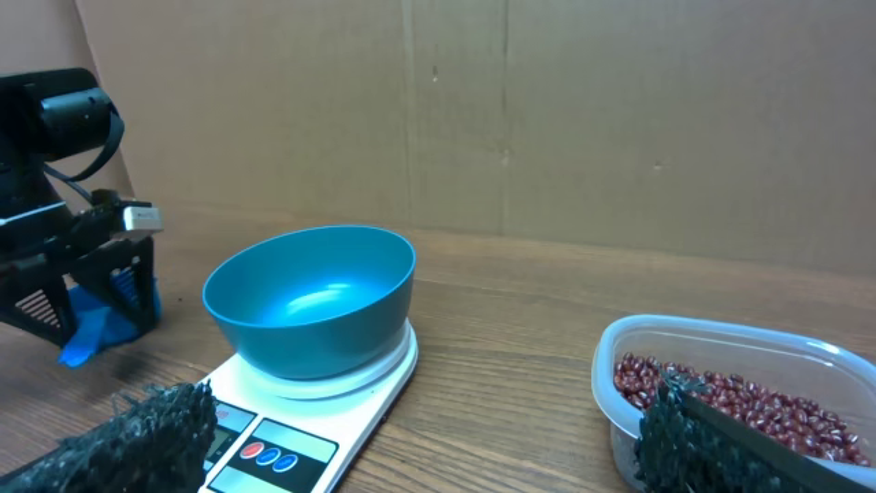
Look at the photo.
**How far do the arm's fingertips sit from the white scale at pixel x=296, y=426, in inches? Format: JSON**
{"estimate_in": 10.0}

